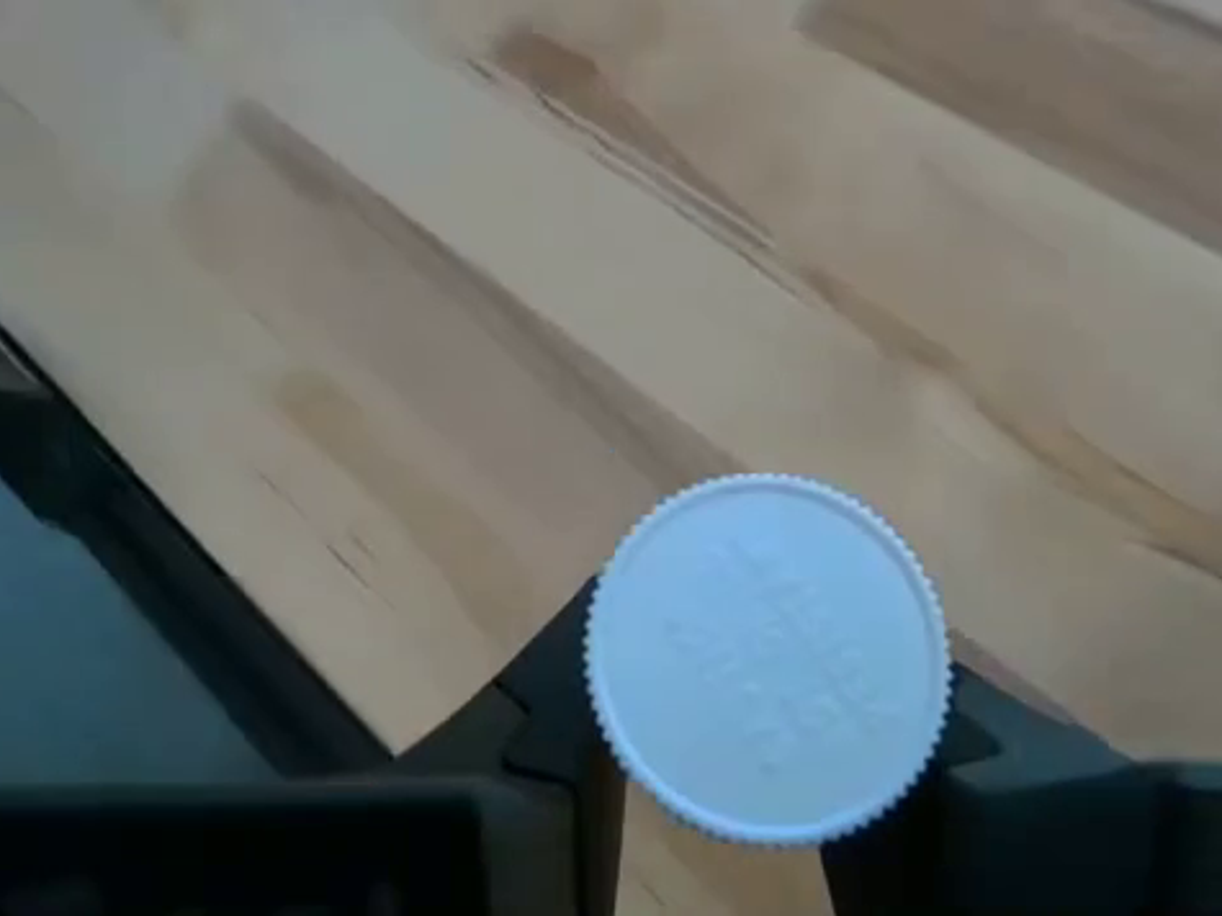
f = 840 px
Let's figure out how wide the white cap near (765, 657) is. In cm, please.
Around 2.7 cm, I'd say.
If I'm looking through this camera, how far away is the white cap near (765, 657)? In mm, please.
Maybe 60 mm.
